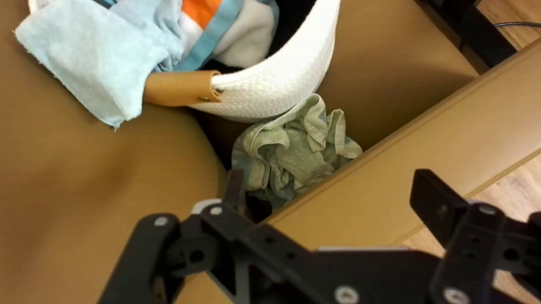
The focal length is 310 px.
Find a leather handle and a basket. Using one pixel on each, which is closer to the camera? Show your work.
Leather handle: pixel (181, 88), depth ≈ 29.4 cm
Basket: pixel (291, 80), depth ≈ 34.1 cm
Depths: 29.4 < 34.1
Closer to the camera: leather handle
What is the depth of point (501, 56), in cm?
97.0
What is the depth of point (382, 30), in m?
0.610
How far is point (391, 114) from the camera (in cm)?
60.2
